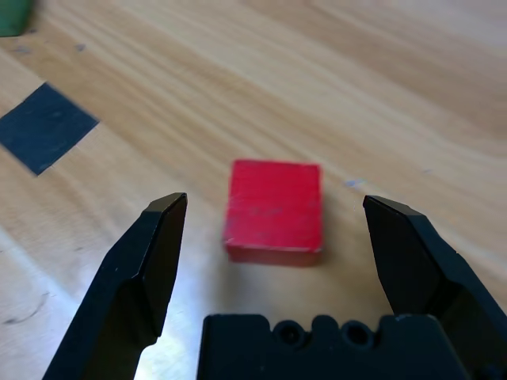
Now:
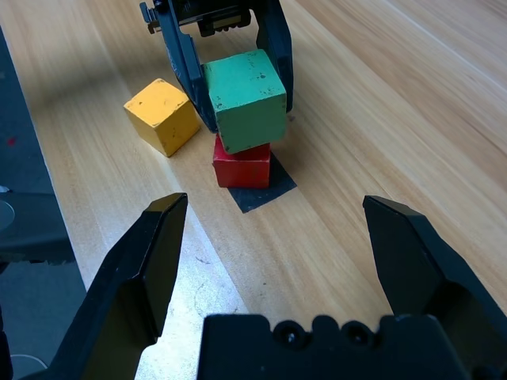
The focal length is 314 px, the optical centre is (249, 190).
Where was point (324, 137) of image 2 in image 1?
[125, 57]
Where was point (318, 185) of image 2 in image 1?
[126, 113]
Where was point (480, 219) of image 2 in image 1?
[313, 89]
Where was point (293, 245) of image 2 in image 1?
[106, 191]
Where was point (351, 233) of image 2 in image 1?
[174, 153]
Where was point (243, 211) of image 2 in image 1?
[36, 173]
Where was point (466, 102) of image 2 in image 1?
out of view
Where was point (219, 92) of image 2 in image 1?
out of view
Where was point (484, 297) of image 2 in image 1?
on the gripper
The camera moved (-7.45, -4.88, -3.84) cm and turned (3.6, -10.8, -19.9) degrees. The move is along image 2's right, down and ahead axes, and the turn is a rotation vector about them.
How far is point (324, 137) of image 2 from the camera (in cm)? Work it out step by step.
Same point in image 1: (125, 57)
Lens distortion: small
Without the rotation = (125, 57) rotated by (-3.6, 10.8, 19.9) degrees = (235, 62)
Shift in x = 235 − 324 = -89 px
Pixels from centre = 235 − 249 = -14 px
Depth = (focal length × move right − pixels from centre × move ahead) ÷ shift = (314 × (-7.45) − (-14) × (-3.84)) ÷ (-89) = (-2339.3 − 53.76) ÷ (-89) = -2393.06 ÷ (-89) = 26.9 cm
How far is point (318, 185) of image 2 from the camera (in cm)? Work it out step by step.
Same point in image 1: (126, 113)
Lens distortion: small
Without the rotation = (126, 113) rotated by (-3.6, 10.8, 19.9) degrees = (218, 111)
Shift in x = 218 − 318 = -100 px
Pixels from centre = 218 − 249 = -31 px
Depth = (focal length × move right − pixels from centre × move ahead) ÷ shift = (314 × (-7.45) − (-31) × (-3.84)) ÷ (-100) = (-2339.3 − 119.04) ÷ (-100) = -2458.34 ÷ (-100) = 24.6 cm
